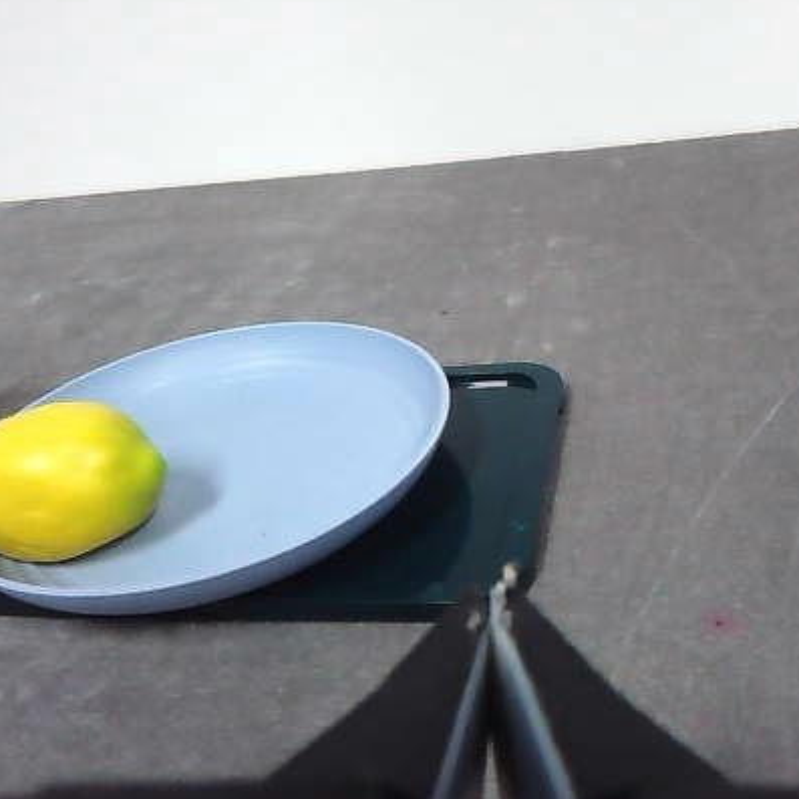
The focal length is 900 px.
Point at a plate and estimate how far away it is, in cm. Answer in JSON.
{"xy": [294, 431], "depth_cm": 40.0}
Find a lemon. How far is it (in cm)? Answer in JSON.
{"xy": [57, 477], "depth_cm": 31.8}
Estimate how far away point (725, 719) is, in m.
0.256
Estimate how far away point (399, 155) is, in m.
0.767
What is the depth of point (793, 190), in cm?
59.7
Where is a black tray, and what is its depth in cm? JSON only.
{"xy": [471, 516], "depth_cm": 34.1}
